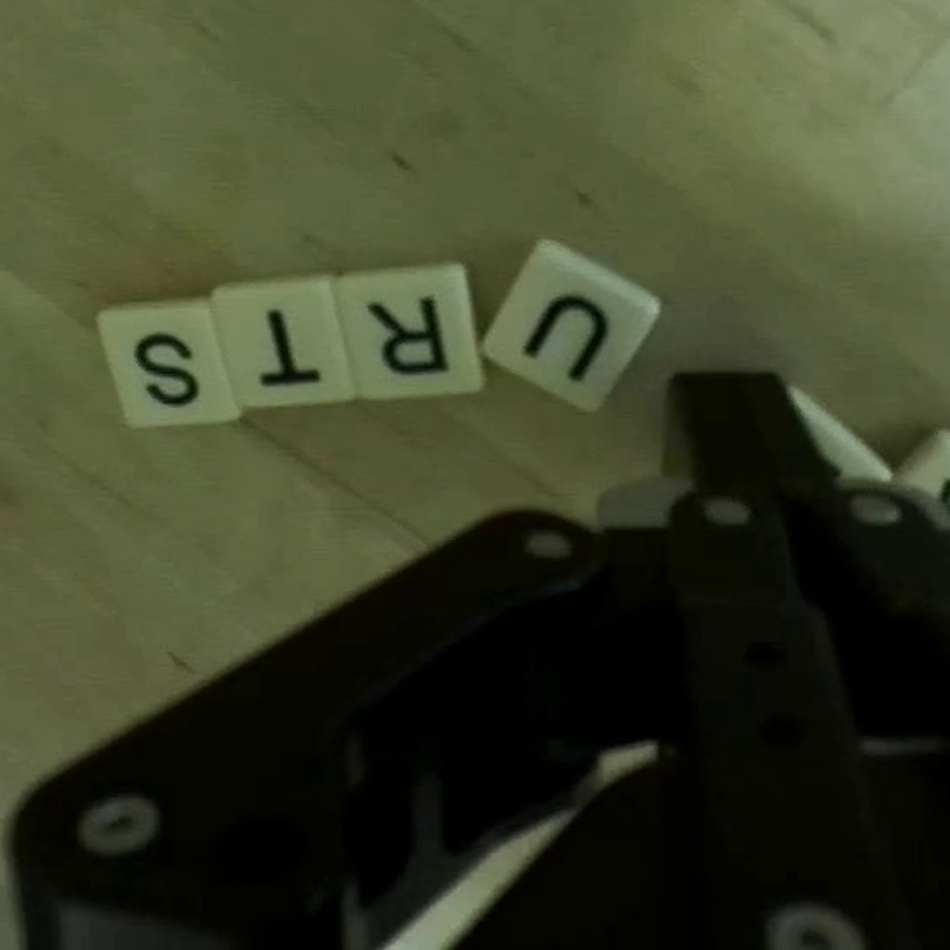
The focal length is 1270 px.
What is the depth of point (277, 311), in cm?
17.9
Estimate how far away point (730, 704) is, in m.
0.091
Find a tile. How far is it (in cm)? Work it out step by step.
Position in the image: (575, 318)
Edges: (508, 291), (631, 360)
Span in pixels = √((631 - 508)² + (360 - 291)²) = 141 px
Actual span ≈ 1.9 cm
Distance from the camera = focal length · actual span / span in pixels = 1270 · 1.9 / 141 = 17.1 cm
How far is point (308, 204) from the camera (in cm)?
17.6
